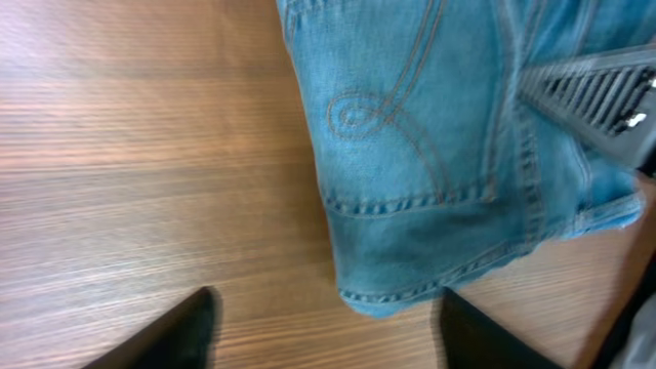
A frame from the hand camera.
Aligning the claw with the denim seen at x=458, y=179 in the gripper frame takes 9.4 cm to the right and 3.0 cm down.
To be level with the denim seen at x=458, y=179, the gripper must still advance 14.6 cm.
